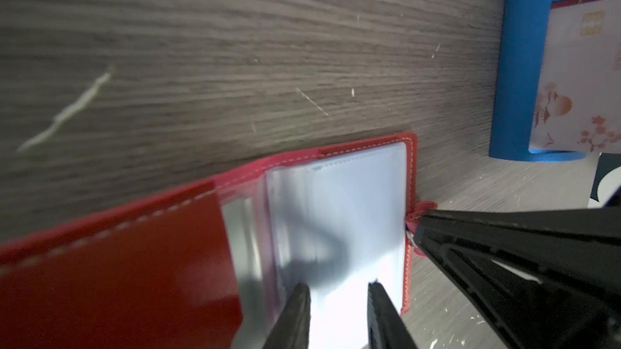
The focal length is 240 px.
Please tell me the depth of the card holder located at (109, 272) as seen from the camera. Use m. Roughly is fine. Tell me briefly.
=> About 0.06 m from the camera.
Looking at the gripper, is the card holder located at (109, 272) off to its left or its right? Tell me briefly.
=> The answer is left.
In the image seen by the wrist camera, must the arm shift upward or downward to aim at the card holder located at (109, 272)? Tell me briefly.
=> Up, in the camera frame.
